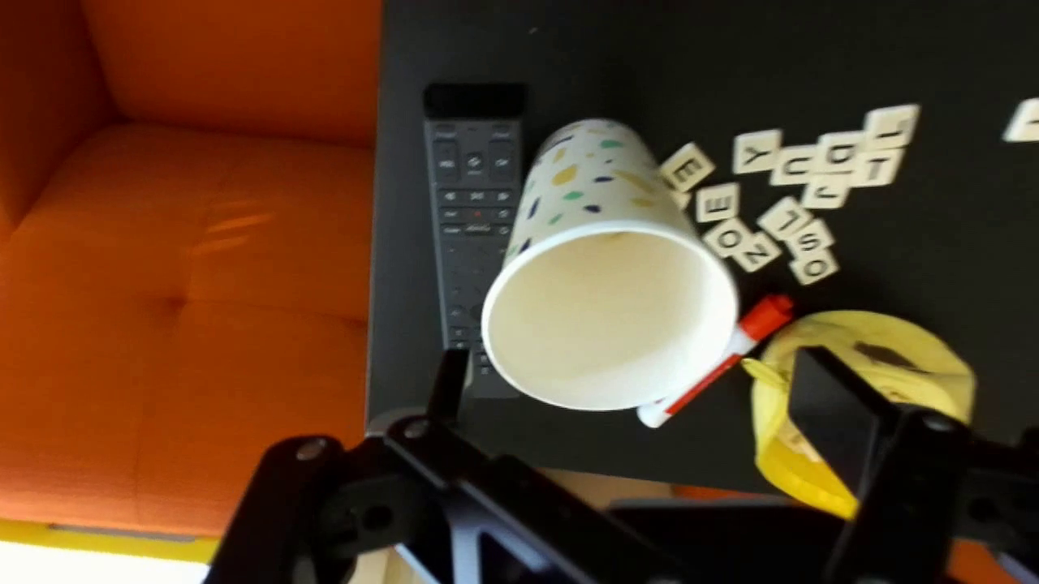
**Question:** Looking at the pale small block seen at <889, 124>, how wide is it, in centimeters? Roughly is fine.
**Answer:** approximately 2 cm

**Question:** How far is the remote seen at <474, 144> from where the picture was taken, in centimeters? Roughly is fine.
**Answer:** approximately 27 cm

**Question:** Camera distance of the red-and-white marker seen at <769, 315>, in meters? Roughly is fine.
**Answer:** approximately 0.34 m

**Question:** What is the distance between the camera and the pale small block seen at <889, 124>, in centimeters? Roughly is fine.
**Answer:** approximately 28 cm

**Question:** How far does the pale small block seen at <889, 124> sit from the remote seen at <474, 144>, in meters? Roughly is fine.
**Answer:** approximately 0.19 m

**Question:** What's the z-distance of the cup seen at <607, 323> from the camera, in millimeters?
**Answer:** approximately 259 mm

